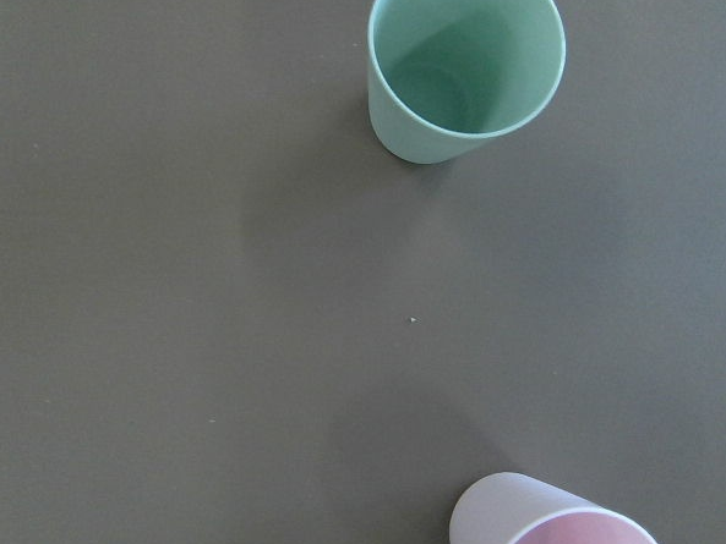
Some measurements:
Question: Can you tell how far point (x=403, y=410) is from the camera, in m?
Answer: ~0.29 m

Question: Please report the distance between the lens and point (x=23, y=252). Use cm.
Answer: ~27 cm

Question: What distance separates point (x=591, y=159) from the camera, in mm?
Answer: ~305 mm

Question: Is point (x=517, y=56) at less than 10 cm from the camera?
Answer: nope

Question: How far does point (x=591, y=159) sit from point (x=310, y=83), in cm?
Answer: ~15 cm

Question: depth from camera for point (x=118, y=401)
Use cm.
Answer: ~27 cm

